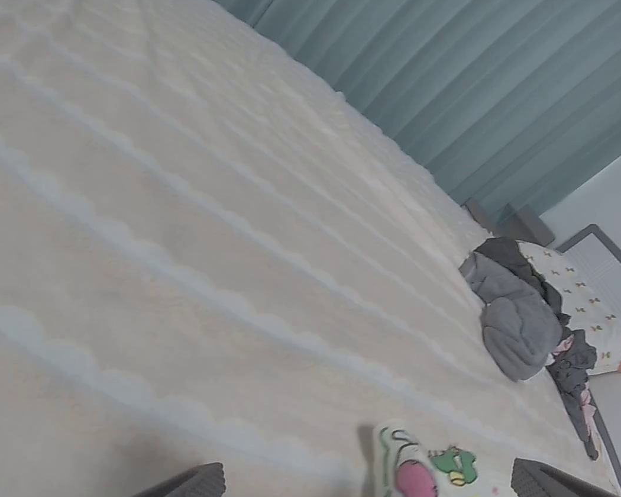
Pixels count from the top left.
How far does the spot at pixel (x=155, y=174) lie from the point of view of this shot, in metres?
0.229 m
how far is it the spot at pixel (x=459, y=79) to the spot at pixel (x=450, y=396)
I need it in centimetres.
138.0 cm
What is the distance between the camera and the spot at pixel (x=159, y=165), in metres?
0.237 m
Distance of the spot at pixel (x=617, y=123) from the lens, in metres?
1.092 m
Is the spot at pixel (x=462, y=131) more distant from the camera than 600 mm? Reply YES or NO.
YES
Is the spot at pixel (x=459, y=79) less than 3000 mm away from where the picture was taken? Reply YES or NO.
YES
